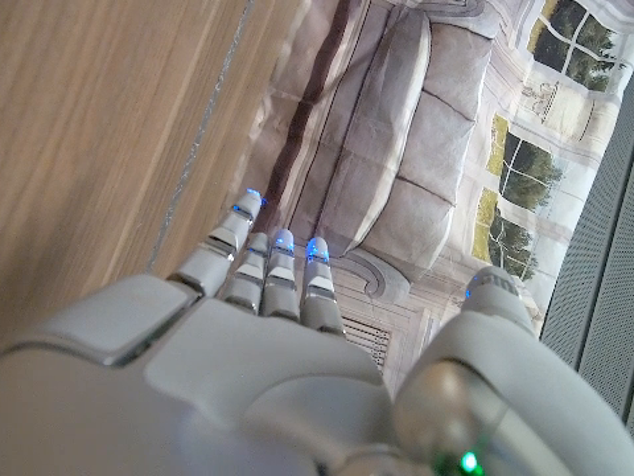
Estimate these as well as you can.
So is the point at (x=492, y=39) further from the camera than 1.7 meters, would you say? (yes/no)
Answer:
no
